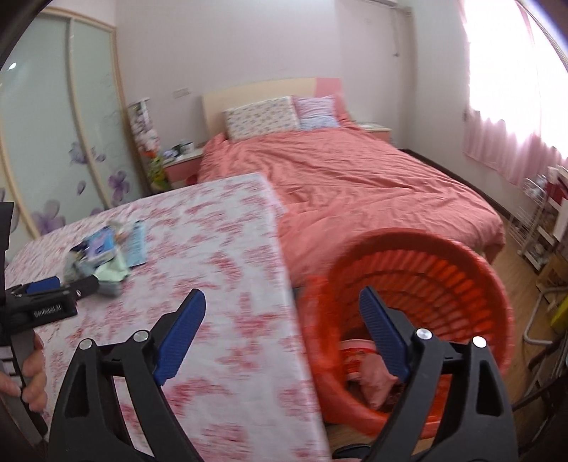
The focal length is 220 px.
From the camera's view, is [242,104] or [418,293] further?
[242,104]

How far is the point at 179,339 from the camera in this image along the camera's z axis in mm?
78

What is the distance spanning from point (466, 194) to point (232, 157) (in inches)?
57.93

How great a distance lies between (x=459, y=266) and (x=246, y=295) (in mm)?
299

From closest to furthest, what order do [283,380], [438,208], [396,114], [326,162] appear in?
[283,380], [438,208], [326,162], [396,114]

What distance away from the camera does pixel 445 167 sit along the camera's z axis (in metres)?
2.025

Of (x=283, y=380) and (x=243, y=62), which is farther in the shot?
(x=243, y=62)

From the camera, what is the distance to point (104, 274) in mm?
223

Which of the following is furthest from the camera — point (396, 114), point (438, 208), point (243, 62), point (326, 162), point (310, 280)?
point (396, 114)

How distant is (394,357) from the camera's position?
0.066 m

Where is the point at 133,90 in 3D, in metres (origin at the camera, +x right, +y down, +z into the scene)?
(-1.561, -1.471, 1.521)

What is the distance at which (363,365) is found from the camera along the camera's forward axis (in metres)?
0.327

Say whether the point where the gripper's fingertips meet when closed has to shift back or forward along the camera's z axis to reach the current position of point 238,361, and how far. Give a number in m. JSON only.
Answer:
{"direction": "forward", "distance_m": 0.034}

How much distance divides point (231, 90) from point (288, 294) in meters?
2.193

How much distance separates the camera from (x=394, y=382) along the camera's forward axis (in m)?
0.291

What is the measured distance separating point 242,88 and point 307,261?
6.462 feet

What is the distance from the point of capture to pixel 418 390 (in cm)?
4.1

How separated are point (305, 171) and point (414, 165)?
682 millimetres

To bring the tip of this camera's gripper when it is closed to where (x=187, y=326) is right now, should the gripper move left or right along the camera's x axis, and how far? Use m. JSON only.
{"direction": "left", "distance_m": 0.045}

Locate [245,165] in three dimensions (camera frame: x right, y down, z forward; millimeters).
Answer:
(-229, -408, 1299)

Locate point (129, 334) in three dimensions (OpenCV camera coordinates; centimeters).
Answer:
(-17.3, 11.5, 18.1)

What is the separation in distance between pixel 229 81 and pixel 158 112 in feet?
2.633

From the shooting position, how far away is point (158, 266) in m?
0.270

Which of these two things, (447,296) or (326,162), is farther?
(326,162)

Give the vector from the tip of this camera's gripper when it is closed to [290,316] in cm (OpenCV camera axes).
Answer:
(0.6, 4.3, 6.8)

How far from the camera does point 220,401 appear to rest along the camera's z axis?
0.433ft

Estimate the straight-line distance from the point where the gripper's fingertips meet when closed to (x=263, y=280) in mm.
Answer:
112
